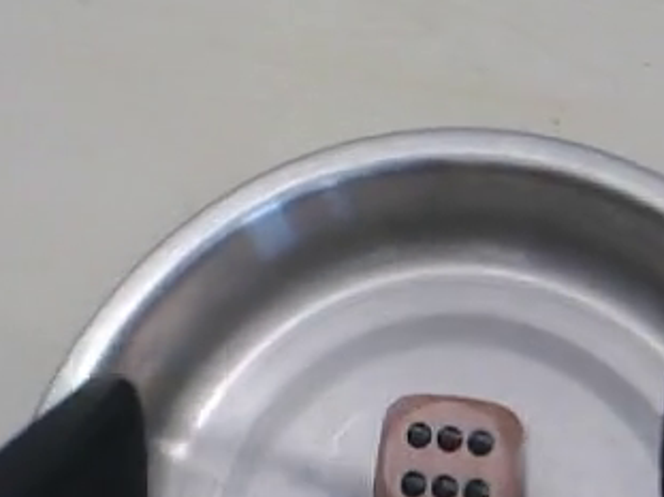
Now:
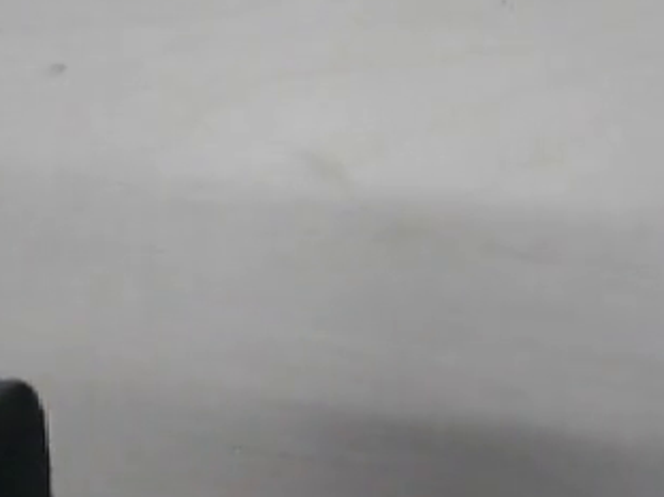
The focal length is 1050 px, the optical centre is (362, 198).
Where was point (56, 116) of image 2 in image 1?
out of view
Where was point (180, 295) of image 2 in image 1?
out of view
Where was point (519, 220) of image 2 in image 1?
out of view
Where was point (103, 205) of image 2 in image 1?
out of view
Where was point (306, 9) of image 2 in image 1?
out of view
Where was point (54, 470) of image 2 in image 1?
on the gripper
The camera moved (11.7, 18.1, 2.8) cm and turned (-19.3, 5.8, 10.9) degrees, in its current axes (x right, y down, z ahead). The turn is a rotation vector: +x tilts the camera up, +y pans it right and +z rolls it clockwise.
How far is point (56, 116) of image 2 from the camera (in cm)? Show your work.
Match in image 1: out of view, so can't triangulate
Depth by eye ≈ 22.2 cm
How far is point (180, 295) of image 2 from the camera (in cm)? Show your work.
Match in image 1: out of view, so can't triangulate
Depth by eye ≈ 22.0 cm
